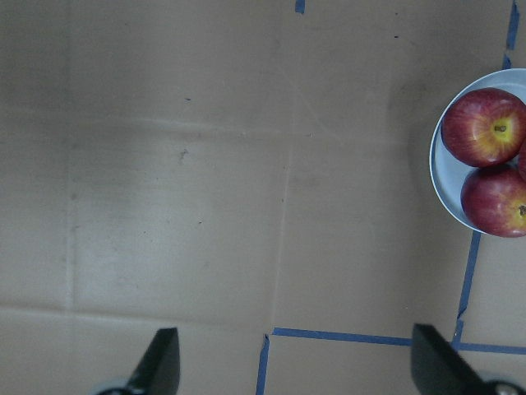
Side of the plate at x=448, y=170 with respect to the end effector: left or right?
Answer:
Right
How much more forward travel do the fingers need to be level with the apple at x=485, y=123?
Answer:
Roughly 22 centimeters
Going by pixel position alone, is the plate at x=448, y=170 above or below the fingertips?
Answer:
Above
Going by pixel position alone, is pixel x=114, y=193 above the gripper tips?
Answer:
Yes
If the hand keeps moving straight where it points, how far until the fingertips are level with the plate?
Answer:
Roughly 28 centimeters
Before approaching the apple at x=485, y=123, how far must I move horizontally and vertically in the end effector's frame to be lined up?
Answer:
Right: 20 centimeters; up: 10 centimeters
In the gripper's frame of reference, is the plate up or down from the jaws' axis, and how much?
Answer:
Up: 6 centimeters
